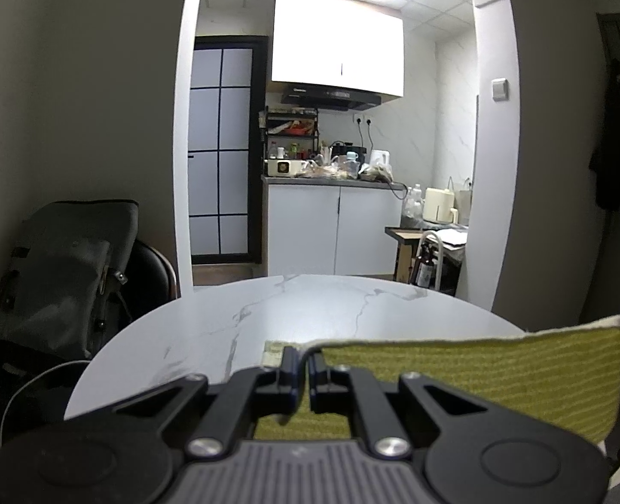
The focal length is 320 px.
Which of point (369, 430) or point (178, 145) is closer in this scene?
point (369, 430)

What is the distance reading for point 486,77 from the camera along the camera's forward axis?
3.444ft

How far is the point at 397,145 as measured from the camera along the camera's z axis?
260.7 cm

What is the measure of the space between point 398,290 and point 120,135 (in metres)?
0.767

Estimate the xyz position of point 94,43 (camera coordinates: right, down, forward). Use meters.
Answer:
(-0.584, -0.601, 0.585)

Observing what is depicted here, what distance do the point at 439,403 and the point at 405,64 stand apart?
3046 mm

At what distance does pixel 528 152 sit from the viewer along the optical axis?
0.968 metres

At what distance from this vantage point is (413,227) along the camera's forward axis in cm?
235.1

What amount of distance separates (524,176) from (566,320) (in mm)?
959

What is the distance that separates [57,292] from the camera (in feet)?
1.666

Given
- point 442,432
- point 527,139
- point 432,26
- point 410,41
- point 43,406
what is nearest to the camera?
point 442,432

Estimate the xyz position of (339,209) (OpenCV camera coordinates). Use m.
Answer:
(0.203, -0.289, 2.161)

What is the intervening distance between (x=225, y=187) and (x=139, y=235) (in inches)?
70.08

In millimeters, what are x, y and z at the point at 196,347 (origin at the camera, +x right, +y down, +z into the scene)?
(-126, 105, 327)

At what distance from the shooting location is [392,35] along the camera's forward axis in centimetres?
195.4

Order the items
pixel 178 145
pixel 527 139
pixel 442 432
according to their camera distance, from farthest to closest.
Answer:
pixel 527 139
pixel 178 145
pixel 442 432

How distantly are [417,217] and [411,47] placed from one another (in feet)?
5.334

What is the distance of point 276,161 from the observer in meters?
2.056

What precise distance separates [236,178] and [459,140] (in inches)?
74.15

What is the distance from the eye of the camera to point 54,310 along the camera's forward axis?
1.610ft

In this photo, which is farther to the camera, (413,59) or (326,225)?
(413,59)

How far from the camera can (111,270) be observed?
0.598 metres
